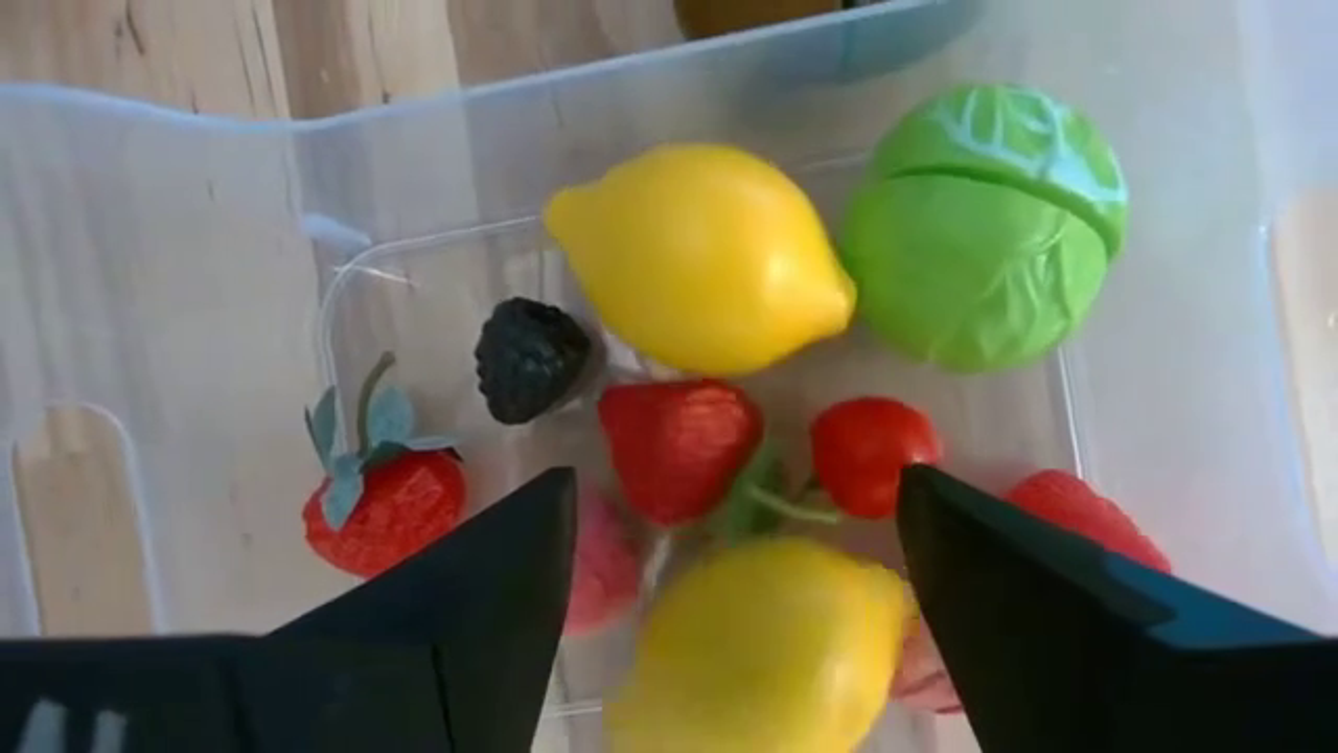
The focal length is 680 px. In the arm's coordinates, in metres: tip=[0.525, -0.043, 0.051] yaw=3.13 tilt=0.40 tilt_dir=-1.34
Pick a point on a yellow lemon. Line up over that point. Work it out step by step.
Yellow lemon: at (757, 647)
Spot straight below the gripper: (746, 475)
Offset right in the picture ≈ 0.002 m
Offset up in the picture ≈ -0.027 m
Picture right, in the arm's axes = (cos(yaw), sin(yaw)) = (cos(3.13), sin(3.13)) = (-1.000, 0.012)
Picture up, in the arm's axes = (-sin(yaw), cos(yaw)) = (-0.012, -1.000)
Move = offset right × picture right + offset up × picture up = 0.002 × (-1.000, 0.012) + (-0.027) × (-0.012, -1.000) = (-0.002, 0.027) m
Target = tip + move = (0.525, -0.043) + (-0.002, 0.027) = (0.523, -0.016) m
Length of the move = √((-0.002)² + 0.027²) = 0.027 m
Lined up before moving (within 0.02 m)? 0.027 ≥ 0.02, so no
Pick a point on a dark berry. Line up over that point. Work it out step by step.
Dark berry: at (534, 356)
Spot straight below the gripper: (746, 475)
Offset right in the picture ≈ -0.044 m
Offset up in the picture ≈ 0.024 m
Picture right, in the arm's axes = (cos(yaw), sin(yaw)) = (cos(3.13), sin(3.13)) = (-1.000, 0.012)
Picture up, in the arm's axes = (-sin(yaw), cos(yaw)) = (-0.012, -1.000)
Move = offset right × picture right + offset up × picture up = -0.044 × (-1.000, 0.012) + 0.024 × (-0.012, -1.000) = (0.044, -0.025) m
Target = tip + move = (0.525, -0.043) + (0.044, -0.025) = (0.569, -0.068) m
Length of the move = √(0.044² + (-0.025)²) = 0.051 m
Lined up before moving (within 0.02 m)? 0.051 ≥ 0.02, so no
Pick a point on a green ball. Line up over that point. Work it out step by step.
Green ball: at (987, 199)
Spot straight below the gripper: (746, 475)
Offset right in the picture ≈ 0.040 m
Offset up in the picture ≈ 0.049 m
Picture right, in the arm's axes = (cos(yaw), sin(yaw)) = (cos(3.13), sin(3.13)) = (-1.000, 0.012)
Picture up, in the arm's axes = (-sin(yaw), cos(yaw)) = (-0.012, -1.000)
Move = offset right × picture right + offset up × picture up = 0.040 × (-1.000, 0.012) + 0.049 × (-0.012, -1.000) = (-0.041, -0.049) m
Target = tip + move = (0.525, -0.043) + (-0.041, -0.049) = (0.484, -0.092) m
Length of the move = √((-0.041)² + (-0.049)²) = 0.064 m
Lined up before moving (within 0.02 m)? 0.064 ≥ 0.02, so no
